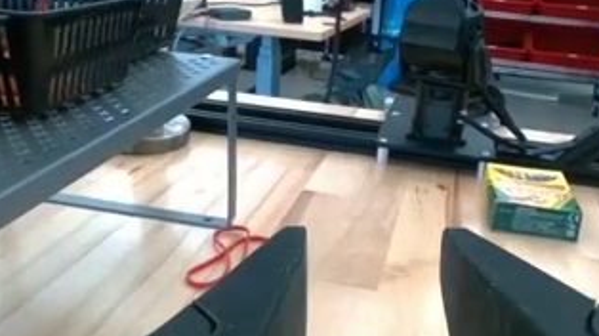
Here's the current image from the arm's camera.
(1) Robot gripper fingers open to 200 mm: is the yellow-and-green cardboard crayon box at (531, 201) too wide to fit between them? Yes or no?
Solution: No.
(2) left or right: which way must the yellow-and-green cardboard crayon box at (531, 201) shift to be centred horizontally in the frame?
Solution: Left.
